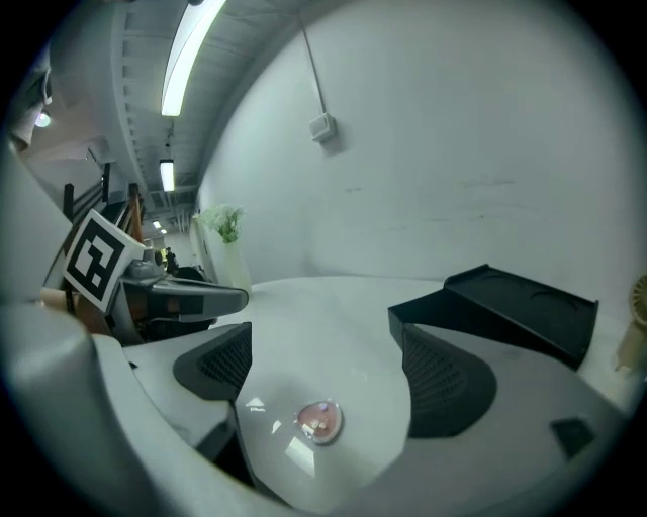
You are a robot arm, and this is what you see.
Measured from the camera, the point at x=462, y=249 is 332mm away.
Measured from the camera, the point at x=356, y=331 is 276mm away.
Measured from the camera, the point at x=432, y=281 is 400mm away.
